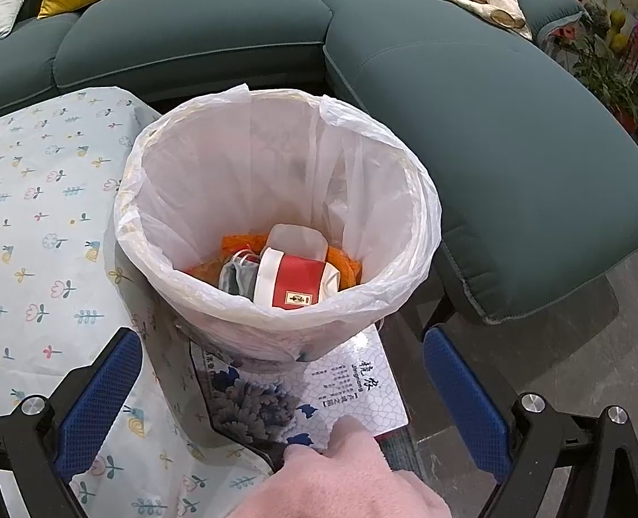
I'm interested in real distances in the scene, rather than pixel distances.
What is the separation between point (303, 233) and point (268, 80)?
59.8 centimetres

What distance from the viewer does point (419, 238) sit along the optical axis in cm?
24.9

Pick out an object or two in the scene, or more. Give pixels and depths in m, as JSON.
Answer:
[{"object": "pink sleeve", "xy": [327, 516], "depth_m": 0.141}, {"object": "white plastic bag", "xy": [395, 216], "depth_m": 0.309}]

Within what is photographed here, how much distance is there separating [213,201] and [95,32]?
64.4 cm

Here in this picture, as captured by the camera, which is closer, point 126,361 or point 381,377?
point 126,361

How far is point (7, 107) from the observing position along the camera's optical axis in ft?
1.767

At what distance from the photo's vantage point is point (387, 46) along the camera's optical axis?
0.596 m

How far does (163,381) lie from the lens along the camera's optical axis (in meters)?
0.238

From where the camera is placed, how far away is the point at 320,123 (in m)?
0.340

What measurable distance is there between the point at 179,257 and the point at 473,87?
56.0cm

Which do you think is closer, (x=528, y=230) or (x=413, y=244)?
(x=413, y=244)

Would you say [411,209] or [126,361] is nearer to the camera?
[126,361]

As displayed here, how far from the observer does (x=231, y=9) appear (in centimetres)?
65.4

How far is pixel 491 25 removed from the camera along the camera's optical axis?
73.3 cm

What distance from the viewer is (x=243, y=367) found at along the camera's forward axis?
415 millimetres

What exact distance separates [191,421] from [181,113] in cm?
28.5

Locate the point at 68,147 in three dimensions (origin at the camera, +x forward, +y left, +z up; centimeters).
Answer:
(29.3, 26.8, 11.7)

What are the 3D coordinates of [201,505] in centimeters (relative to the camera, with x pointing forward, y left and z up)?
(19.4, 7.7, -17.8)
